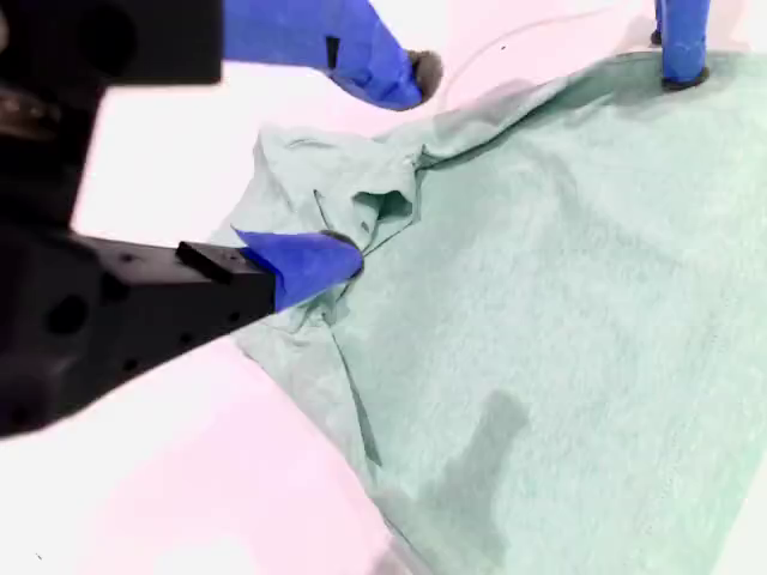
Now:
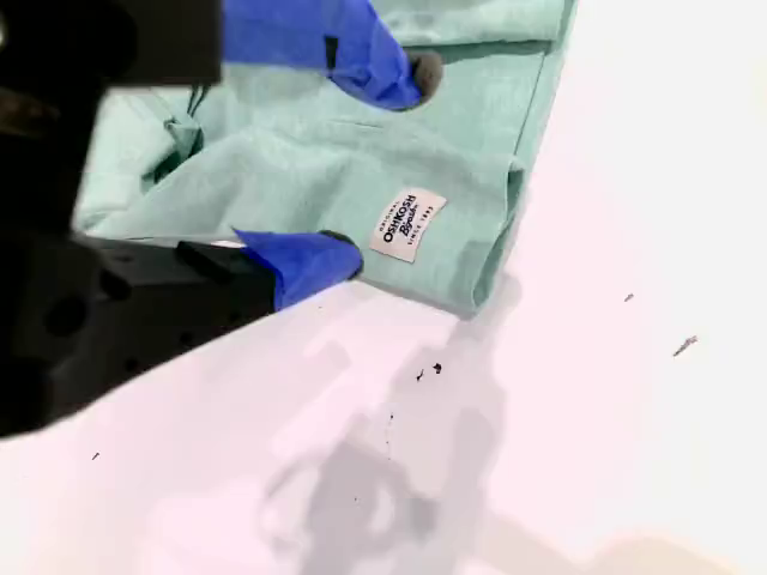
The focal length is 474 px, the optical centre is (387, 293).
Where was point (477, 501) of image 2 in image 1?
out of view
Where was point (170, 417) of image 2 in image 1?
[313, 512]
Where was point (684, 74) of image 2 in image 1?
out of view
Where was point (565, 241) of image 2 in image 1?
out of view
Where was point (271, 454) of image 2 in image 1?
out of view
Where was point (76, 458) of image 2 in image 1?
[176, 512]
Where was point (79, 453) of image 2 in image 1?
[181, 509]
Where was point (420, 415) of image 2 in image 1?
out of view
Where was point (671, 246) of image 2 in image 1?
out of view
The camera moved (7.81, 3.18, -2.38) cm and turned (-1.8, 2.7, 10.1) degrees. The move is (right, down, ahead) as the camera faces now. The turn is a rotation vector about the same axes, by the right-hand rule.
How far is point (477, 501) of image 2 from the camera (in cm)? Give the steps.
Same point in image 1: out of view, so can't triangulate
Depth by eye ≈ 13.4 cm
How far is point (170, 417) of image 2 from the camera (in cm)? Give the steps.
Same point in image 1: (313, 512)
Lens distortion: small
Corrected for the turn = (313, 512) rotated by (1.8, -2.7, -10.1) degrees = (329, 507)
Disparity in x = 329 - 170 = 159 px
Pixels from centre = 329 - 387 = -58 px
Depth = (focal length * move right - pixels from centre * move ahead) / disparity = (474 * 7.81 - (-58) * (-2.38)) / 159 = (3701.94 - 138.04) / 159 = 3563.9 / 159 = 22.4 cm
